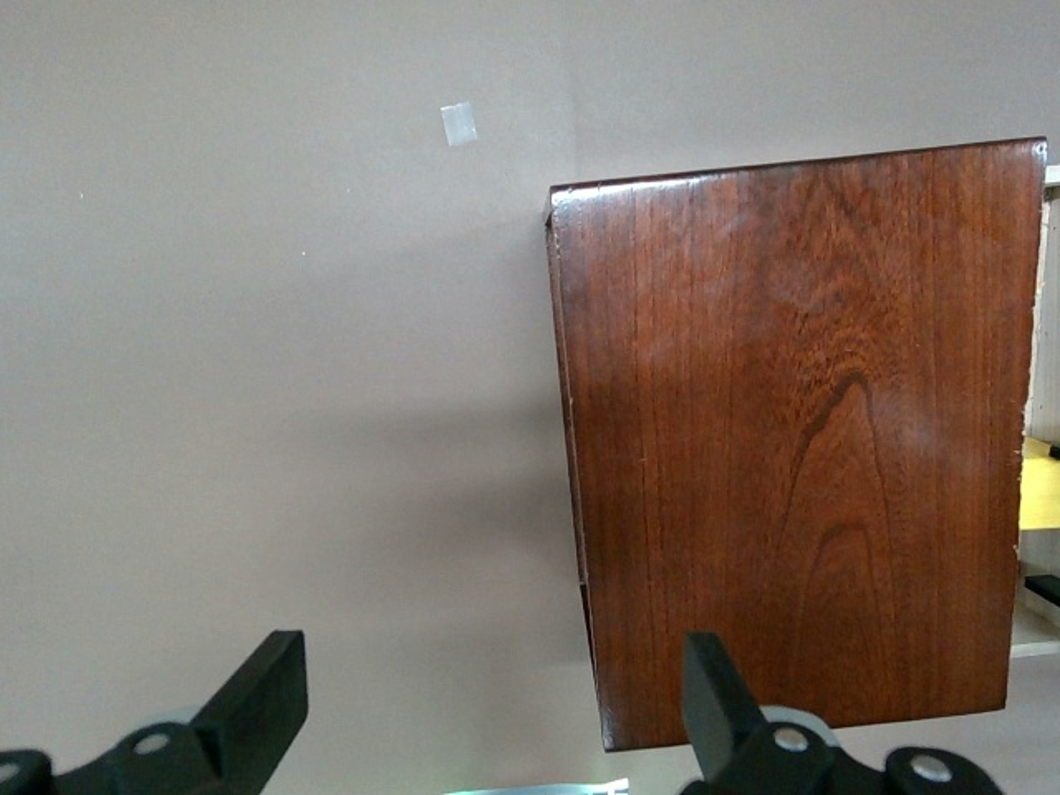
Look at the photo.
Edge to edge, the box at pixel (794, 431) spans 25.6 cm.
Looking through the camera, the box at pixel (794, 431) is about 35.7 cm away.
